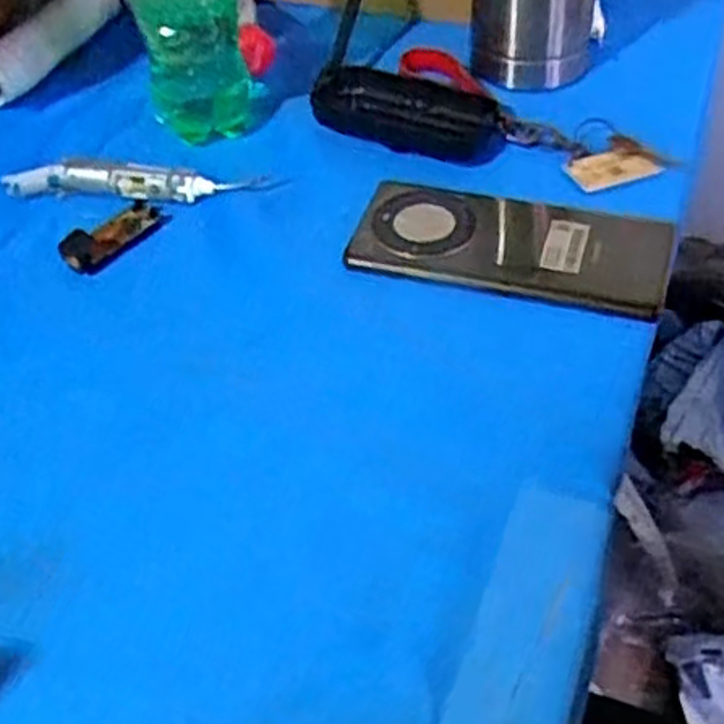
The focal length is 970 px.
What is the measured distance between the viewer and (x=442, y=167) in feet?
1.824

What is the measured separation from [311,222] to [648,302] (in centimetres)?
18.7

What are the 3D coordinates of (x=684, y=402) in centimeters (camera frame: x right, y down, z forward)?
(33.4, 4.2, 99.1)

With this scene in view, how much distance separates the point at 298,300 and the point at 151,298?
7.6cm

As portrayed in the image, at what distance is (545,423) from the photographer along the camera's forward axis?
429mm

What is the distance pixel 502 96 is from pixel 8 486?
391 millimetres

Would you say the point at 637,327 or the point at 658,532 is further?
the point at 658,532

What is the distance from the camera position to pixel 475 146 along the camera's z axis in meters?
0.567

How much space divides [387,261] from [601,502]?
6.76 inches

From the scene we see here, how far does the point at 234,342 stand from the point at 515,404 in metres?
0.141

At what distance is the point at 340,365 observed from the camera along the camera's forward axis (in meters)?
0.461

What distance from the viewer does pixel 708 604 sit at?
1001 millimetres

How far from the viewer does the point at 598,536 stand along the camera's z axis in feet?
1.269

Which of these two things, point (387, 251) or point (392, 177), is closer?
point (387, 251)

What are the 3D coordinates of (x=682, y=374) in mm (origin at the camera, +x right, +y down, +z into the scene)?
(351, 14, 1043)

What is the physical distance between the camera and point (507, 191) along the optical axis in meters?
0.535

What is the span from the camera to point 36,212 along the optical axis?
0.546 m

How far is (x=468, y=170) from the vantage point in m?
0.552

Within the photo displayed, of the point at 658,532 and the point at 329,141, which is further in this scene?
the point at 658,532

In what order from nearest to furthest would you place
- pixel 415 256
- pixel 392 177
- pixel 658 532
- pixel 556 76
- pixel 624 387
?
pixel 624 387 → pixel 415 256 → pixel 392 177 → pixel 556 76 → pixel 658 532

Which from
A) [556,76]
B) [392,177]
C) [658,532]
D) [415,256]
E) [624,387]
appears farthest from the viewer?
[658,532]

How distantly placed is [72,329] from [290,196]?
0.144 metres

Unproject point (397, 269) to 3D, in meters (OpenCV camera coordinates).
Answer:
(0.018, -0.048, 0.497)
